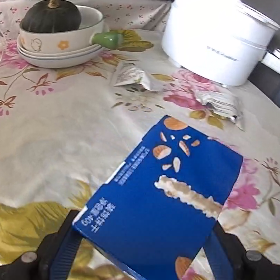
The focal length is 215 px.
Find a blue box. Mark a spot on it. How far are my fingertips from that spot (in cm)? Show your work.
Where the fingertips would meet: at (139, 216), depth ≈ 13.1 cm
Blue box: at (163, 199), depth ≈ 10.2 cm
Forward = object depth − fingertip depth = 10.2 − 13.1 = -2.9 cm
Right of the fingertips ≈ 1.1 cm
Down from the fingertips ≈ -1.6 cm
Straight-line distance = √(forward² + right² + down²) = √((-2.9)² + 1.1² + (-1.6)²) = 3.5 cm
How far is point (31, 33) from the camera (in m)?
0.253
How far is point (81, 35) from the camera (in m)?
0.278
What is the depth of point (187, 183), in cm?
10.8
